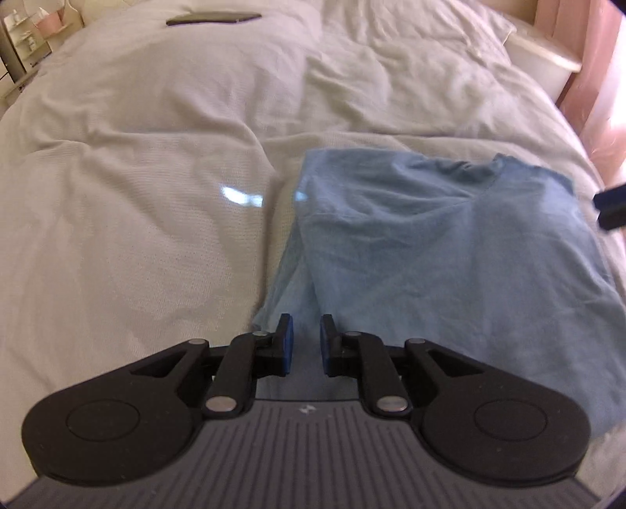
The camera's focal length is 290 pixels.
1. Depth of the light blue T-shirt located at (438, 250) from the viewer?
Approximately 17.5 cm
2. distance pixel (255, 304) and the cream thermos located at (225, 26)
I don't see the cream thermos anywhere in the frame.
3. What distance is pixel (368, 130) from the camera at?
Approximately 26.6 cm
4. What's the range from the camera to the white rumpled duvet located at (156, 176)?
Approximately 25.2 cm
